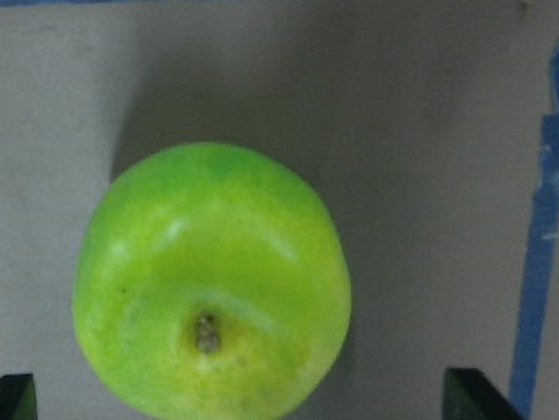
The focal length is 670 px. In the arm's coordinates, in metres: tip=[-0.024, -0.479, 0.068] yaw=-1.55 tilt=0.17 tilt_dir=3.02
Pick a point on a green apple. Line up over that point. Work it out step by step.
Green apple: at (210, 286)
Where the gripper would land: (231, 342)
Offset right in the picture ≈ -0.006 m
Offset up in the picture ≈ 0.016 m
Picture right, in the arm's axes = (cos(yaw), sin(yaw)) = (cos(-1.55), sin(-1.55)) = (0.021, -1.000)
Picture up, in the arm's axes = (-sin(yaw), cos(yaw)) = (1.000, 0.021)
Move = offset right × picture right + offset up × picture up = -0.006 × (0.021, -1.000) + 0.016 × (1.000, 0.021) = (0.016, 0.006) m
Target = tip + move = (-0.024, -0.479) + (0.016, 0.006) = (-0.008, -0.473) m
Distance to move = √(0.016² + 0.006²) = 0.017 m
Lined up before the move (within 0.02 m)? 0.017 < 0.02, so yes
